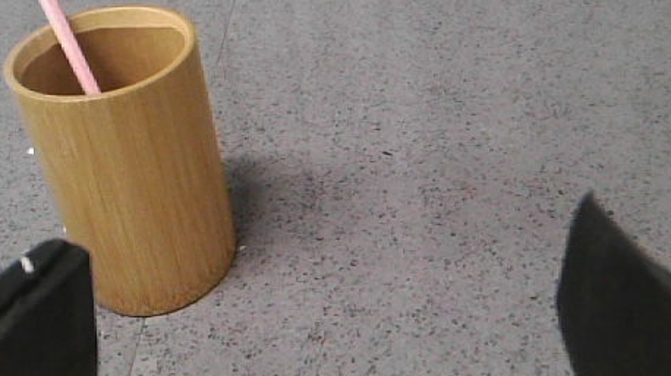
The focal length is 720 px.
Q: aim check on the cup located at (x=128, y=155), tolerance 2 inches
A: Nope.
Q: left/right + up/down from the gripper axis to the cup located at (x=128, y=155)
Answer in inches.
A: 3.1 inches left / 2.4 inches down.
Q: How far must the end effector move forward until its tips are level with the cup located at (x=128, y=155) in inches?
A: 6.8 inches.
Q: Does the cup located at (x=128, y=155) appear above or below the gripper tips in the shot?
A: Above.
